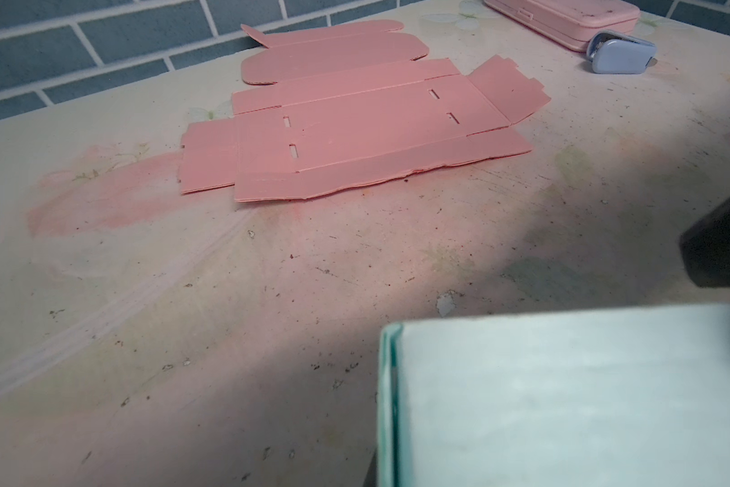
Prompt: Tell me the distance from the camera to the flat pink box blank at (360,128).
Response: 10.7 inches.

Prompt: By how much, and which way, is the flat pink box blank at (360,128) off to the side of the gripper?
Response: Left 1.2 inches.

